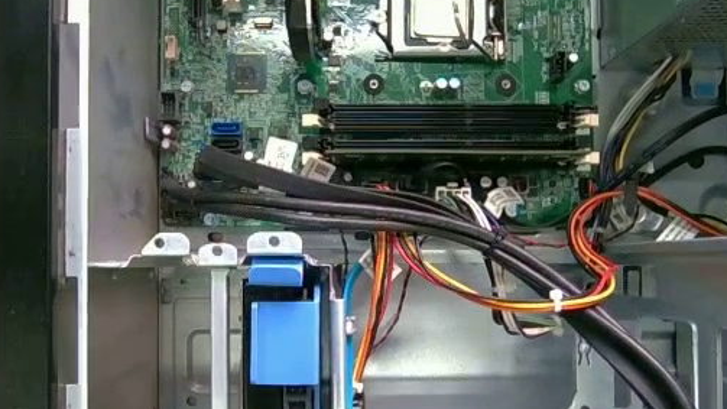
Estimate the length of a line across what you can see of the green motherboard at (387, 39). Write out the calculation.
Real span ~ 24.5 cm
Edges: (161, 39), (591, 39)
Span in pixels = 591 - 161 = 430 px
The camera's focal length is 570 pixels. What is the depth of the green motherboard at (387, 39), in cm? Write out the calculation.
Distance from the camera = focal length * real span / span in pixels = 570 * 24.5 / 430 = 32.5 cm
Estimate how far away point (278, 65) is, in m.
0.323
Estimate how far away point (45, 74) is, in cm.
16.4
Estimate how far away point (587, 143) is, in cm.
30.4
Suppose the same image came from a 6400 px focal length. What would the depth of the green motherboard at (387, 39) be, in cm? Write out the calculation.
Distance from the camera = focal length * real span / span in pixels = 6400 * 24.5 / 430 = 364.7 cm
